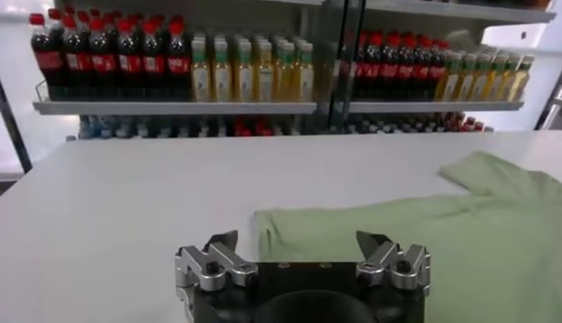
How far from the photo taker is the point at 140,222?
1.088ft

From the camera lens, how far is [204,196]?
0.38 m

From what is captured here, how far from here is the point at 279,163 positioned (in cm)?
47.7

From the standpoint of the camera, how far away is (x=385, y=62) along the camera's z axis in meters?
1.07

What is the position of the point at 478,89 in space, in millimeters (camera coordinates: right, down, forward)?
(825, -323, 1203)

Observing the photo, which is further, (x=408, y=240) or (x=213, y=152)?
(x=213, y=152)

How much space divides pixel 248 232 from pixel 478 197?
0.35 m

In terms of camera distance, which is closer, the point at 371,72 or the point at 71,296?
the point at 71,296

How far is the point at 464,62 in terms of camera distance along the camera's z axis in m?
1.15

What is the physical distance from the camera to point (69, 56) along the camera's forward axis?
0.82m

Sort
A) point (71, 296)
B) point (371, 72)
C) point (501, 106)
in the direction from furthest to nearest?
point (501, 106) > point (371, 72) > point (71, 296)

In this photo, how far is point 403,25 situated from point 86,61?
128.5cm

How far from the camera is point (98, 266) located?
0.27 m

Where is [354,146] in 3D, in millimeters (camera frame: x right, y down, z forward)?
(141, -38, 558)

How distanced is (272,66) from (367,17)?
0.59m

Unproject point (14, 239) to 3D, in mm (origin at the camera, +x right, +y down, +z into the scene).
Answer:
(-274, 75, 296)

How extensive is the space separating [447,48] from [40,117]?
1.79 m

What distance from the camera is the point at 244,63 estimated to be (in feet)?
3.12

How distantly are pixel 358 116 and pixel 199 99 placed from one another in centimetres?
71.7

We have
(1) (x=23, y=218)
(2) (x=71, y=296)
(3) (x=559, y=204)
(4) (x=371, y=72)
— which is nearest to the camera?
(2) (x=71, y=296)

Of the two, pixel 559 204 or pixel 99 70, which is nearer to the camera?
pixel 559 204

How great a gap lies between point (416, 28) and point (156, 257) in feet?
4.95

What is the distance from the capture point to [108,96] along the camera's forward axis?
901 millimetres
